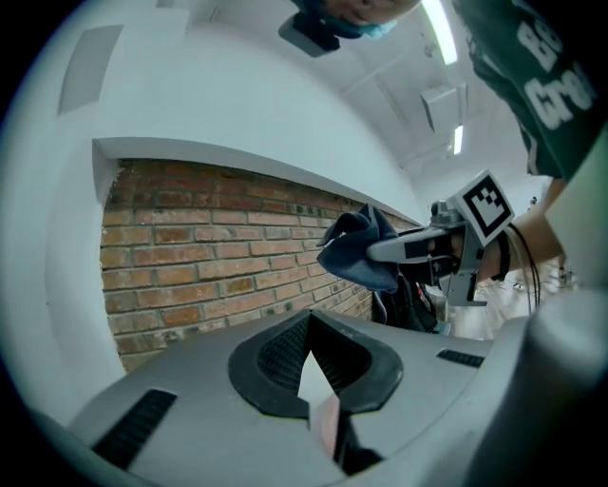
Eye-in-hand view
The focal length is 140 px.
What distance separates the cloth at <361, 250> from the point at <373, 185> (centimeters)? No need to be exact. 106 cm
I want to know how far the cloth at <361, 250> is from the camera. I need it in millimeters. 175 mm
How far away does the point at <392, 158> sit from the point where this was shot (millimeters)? 2321 mm
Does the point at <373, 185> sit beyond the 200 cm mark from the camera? No
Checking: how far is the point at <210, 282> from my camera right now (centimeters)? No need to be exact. 37 cm
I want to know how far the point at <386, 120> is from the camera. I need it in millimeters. 1909 mm
